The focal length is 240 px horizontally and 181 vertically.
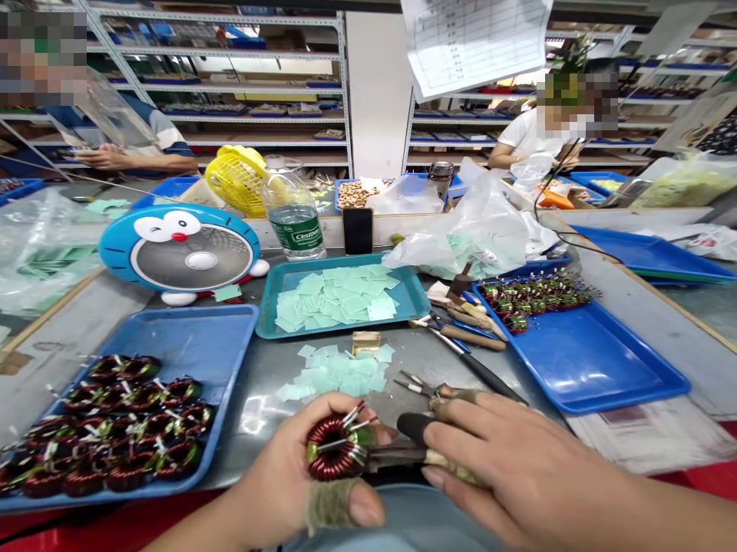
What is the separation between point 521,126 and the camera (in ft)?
3.411

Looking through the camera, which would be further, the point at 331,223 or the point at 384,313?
the point at 331,223

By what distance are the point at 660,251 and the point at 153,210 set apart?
1277 millimetres

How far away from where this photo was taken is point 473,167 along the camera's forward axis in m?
0.911

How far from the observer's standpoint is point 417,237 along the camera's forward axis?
1.477 ft

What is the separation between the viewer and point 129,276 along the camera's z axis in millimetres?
439

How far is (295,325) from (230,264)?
221 mm

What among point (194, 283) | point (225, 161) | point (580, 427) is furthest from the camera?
point (225, 161)

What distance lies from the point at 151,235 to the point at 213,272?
5.58 inches

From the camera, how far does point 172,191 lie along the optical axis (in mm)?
992

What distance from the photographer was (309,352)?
45.4 cm

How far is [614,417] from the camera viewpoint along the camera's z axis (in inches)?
14.66

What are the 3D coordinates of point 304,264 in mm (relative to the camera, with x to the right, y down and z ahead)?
(-156, -37, 605)

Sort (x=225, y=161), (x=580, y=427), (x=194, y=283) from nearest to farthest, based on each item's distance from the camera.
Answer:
(x=580, y=427) < (x=194, y=283) < (x=225, y=161)

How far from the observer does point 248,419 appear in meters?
0.379

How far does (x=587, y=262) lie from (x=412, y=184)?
19.14 inches

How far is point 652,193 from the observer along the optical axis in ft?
2.383

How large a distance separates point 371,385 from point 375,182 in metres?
0.929

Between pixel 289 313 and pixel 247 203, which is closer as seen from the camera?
pixel 289 313

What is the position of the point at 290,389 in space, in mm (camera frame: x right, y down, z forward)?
(-126, 246, 405)

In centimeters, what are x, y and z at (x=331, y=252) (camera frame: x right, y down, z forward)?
(-9.8, -8.7, 67.3)

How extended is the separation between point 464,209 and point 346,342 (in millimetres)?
382

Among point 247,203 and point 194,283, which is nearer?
point 194,283
